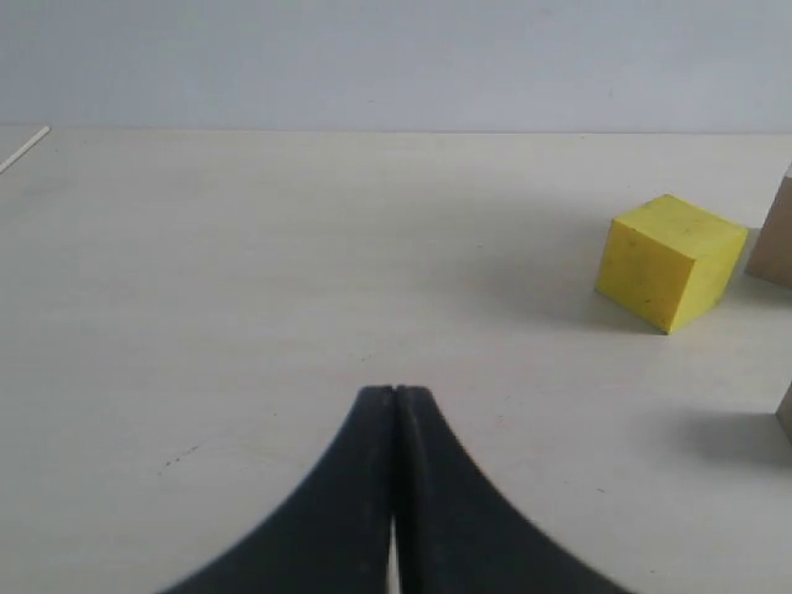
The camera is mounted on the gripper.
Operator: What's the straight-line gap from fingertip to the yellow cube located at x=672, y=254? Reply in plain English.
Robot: Straight-line range from the fingertips to the yellow cube located at x=672, y=254: 30.7 cm.
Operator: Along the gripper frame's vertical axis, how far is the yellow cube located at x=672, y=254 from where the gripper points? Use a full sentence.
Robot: In the gripper's frame, the vertical correction needed to align with the yellow cube located at x=672, y=254 is 5.1 cm down.
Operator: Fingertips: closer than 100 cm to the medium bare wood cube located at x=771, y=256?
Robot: yes
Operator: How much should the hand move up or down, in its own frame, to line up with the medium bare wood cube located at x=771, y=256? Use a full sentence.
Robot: The up/down offset of the medium bare wood cube located at x=771, y=256 from the tool axis, in the gripper frame, is 7.3 cm down.
